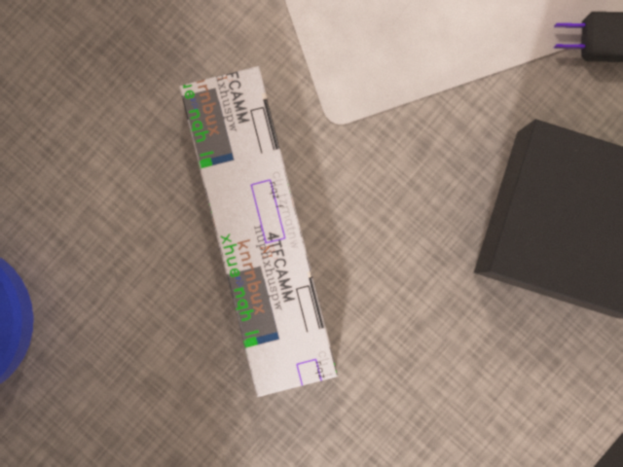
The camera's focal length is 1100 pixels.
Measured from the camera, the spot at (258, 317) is 0.624 m away.
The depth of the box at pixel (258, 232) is 0.626 m.
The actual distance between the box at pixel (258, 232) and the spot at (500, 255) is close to 0.136 m.
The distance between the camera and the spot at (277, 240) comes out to 0.626 m.
